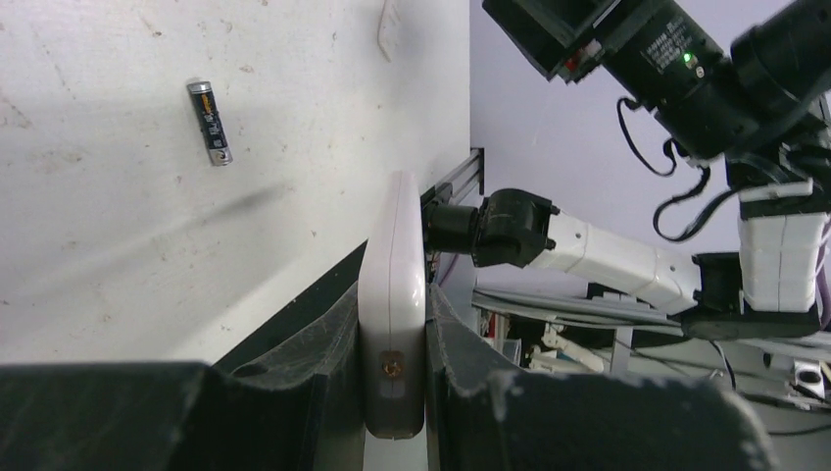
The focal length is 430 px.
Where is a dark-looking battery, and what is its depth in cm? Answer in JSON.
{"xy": [200, 88], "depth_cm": 20.8}
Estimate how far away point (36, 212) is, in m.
0.155
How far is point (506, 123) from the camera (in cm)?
75.7
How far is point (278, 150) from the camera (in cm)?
27.6
